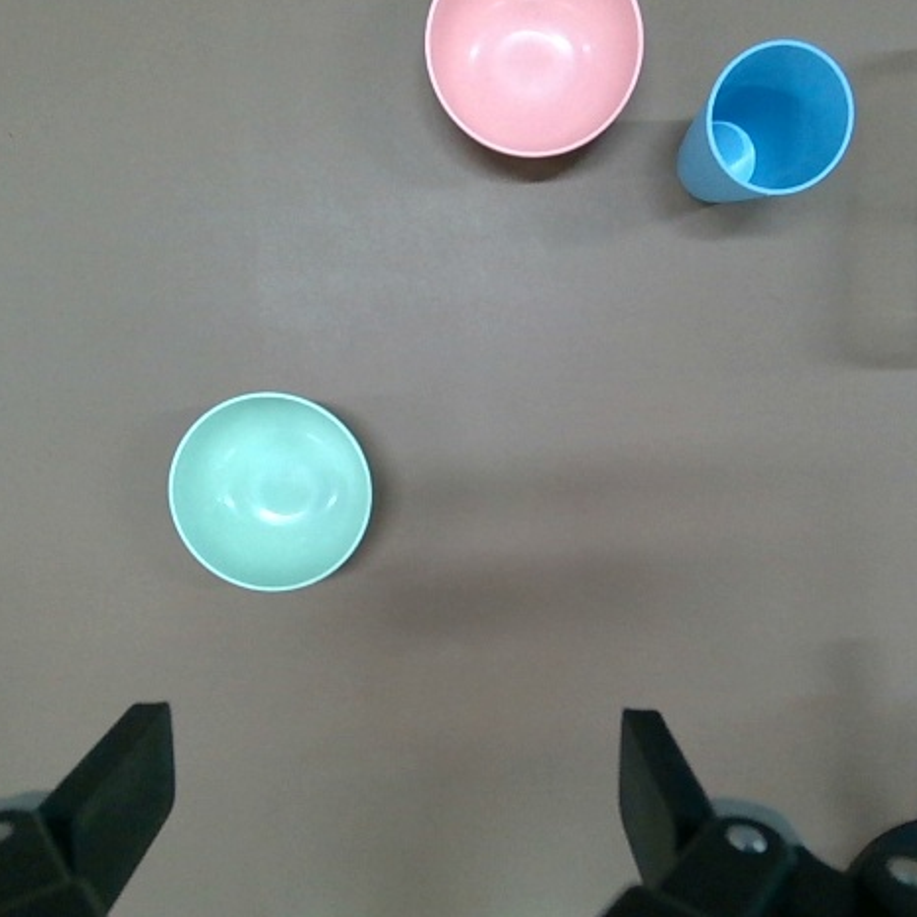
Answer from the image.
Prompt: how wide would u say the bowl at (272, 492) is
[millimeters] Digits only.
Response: 135

